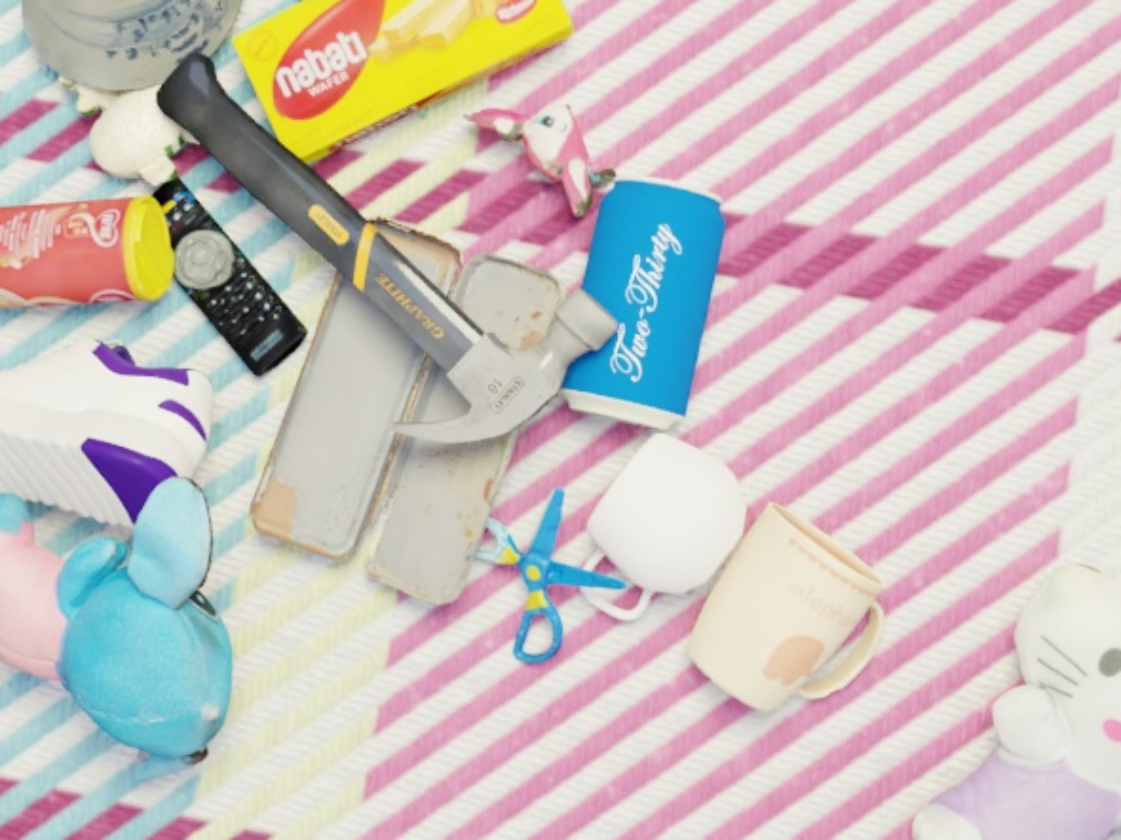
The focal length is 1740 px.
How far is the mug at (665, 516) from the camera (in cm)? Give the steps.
Edge pixels: (714, 456), (604, 613)
Actual size across the view ≈ 11.6 cm
Size in the image = √((714 - 604)² + (613 - 456)²) = 192 px
Depth = focal length · actual size / size in the image = 1740 · 11.6 / 192 = 105.1 cm
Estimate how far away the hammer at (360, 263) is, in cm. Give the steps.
Edge pixels: (156, 91), (581, 357)
Actual size across the view ≈ 30.7 cm
Size in the image = √((581 - 156)² + (357 - 91)²) = 501 px
Depth = focal length · actual size / size in the image = 1740 · 30.7 / 501 = 106.6 cm
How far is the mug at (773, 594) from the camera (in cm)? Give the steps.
Edge pixels: (842, 545), (735, 699)
Actual size across the view ≈ 11.3 cm
Size in the image = √((842 - 735)² + (699 - 545)²) = 188 px
Depth = focal length · actual size / size in the image = 1740 · 11.3 / 188 = 104.6 cm
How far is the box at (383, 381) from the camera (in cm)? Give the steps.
Edge pixels: (493, 255), (383, 586)
Actual size across the view ≈ 21.8 cm
Size in the image = √((493 - 383)² + (586 - 255)²) = 349 px
Depth = focal length · actual size / size in the image = 1740 · 21.8 / 349 = 108.7 cm
